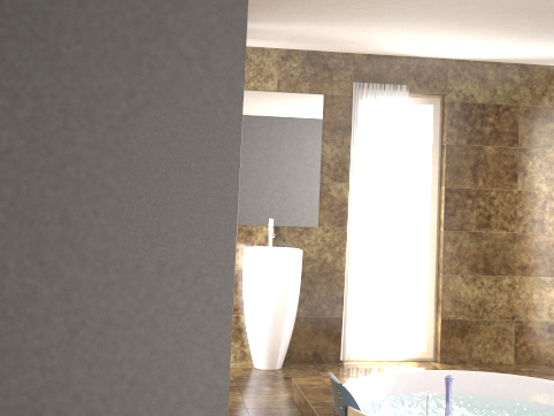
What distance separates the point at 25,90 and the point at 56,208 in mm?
496

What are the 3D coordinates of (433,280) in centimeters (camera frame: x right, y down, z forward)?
(130, 59, 837)

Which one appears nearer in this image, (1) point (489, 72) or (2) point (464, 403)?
(2) point (464, 403)

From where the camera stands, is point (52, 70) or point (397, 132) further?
point (397, 132)

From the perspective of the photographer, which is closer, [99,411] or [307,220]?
[99,411]

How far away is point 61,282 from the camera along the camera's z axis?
162 inches

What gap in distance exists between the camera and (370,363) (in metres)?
8.19

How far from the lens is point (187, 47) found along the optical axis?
13.5ft

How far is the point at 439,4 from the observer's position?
558 centimetres

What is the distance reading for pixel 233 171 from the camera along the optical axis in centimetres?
418

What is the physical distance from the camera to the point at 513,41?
700 cm

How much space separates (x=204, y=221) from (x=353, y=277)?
411 cm

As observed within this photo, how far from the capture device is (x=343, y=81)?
319 inches

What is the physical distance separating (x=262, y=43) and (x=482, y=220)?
2360mm

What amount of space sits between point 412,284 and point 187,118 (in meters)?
7.10

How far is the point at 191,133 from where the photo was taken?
13.6ft

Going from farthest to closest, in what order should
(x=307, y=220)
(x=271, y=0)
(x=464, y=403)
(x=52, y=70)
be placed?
(x=307, y=220), (x=464, y=403), (x=271, y=0), (x=52, y=70)

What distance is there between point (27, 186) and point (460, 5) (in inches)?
109

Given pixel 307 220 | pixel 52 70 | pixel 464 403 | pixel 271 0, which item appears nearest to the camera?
pixel 52 70

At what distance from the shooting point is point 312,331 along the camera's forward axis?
26.7 feet

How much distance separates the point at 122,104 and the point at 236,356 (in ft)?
14.1

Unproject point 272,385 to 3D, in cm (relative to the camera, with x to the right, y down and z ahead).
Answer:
(-2, 123, 725)

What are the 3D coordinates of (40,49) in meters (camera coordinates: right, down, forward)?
(-0.97, -0.65, 4.05)
